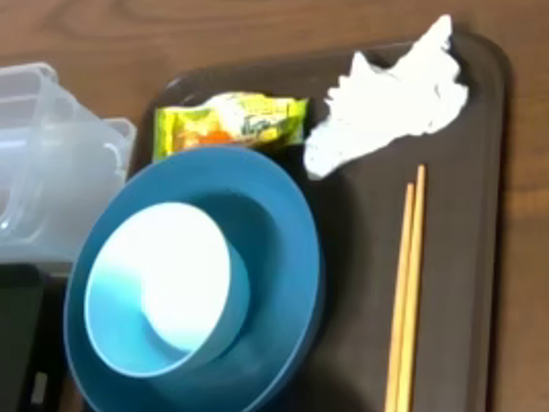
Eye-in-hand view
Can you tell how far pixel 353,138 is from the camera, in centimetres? 45.9 cm
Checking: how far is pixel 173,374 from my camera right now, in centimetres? 43.6 cm
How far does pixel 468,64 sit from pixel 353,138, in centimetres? 9.5 cm
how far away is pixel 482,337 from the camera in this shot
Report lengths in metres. 0.375 m
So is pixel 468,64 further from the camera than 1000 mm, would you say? No
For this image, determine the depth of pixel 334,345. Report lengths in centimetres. 43.1 cm
